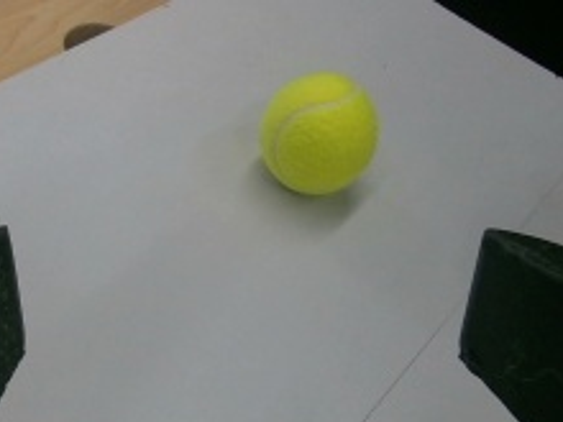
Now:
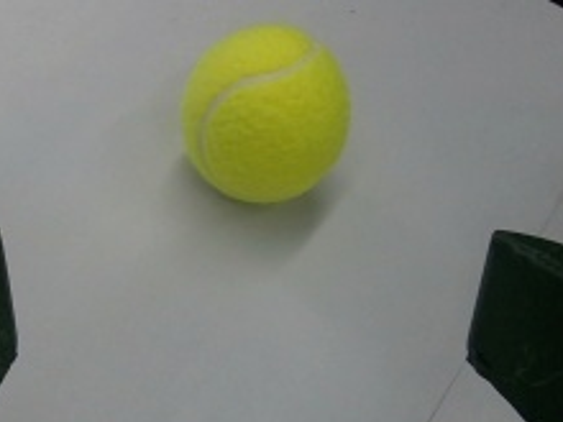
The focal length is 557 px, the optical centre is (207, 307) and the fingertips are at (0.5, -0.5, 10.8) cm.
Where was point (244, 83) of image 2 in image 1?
[307, 109]
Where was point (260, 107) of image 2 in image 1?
[317, 125]
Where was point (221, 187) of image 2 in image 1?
[284, 181]
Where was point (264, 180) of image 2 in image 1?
[317, 176]
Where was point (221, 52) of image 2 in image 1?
[293, 88]
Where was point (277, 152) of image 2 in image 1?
[327, 156]
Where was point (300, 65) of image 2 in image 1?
[346, 99]
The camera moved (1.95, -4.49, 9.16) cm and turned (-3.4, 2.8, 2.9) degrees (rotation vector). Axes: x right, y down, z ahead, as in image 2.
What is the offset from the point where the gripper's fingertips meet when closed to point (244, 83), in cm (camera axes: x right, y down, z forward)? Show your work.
Match in image 1: (307, 109)
Lens distortion: small
With the camera's turn undone = (307, 109) rotated by (3.4, -2.8, -2.9) degrees = (270, 68)
Parallax in x = 270 - 244 = 26 px
Pixels from centre = 270 - 207 = 63 px
Depth = (focal length · move right - pixels from centre · move ahead) / parallax = (557 · 1.95 - 63 · 9.16) / 26 = (1086.15 - 577.08) / 26 = 509.07 / 26 = 19.6 cm
Right of the camera = (x - centre x) · depth / focal length = (244 - 207) · 19.6 / 557 = 1.3 cm
Down from the camera = (y - centre y) · depth / focal length = (83 - 307) · 19.6 / 557 = -7.9 cm
Offset = (right, down, depth) - fingertips = (1.3, -7.9, 19.6) - (0.5, -0.5, 10.8) = (0.8, -7.4, 8.8) cm
Between the fingers? no
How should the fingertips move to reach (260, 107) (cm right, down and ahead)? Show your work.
Match in image 1: (317, 125)
Lens distortion: small, but there's too little parallax to triangulate reliably
Depth by eye ≈ 19.3 cm
Right of the camera = (x - centre x) · depth / focal length = (260 - 207) · 19.3 / 557 = 1.8 cm
Down from the camera = (y - centre y) · depth / focal length = (107 - 307) · 19.3 / 557 = -6.9 cm
Offset = (right, down, depth) - fingertips = (1.8, -6.9, 19.3) - (0.5, -0.5, 10.8) = (1.3, -6.4, 8.5) cm
Between the fingers? no
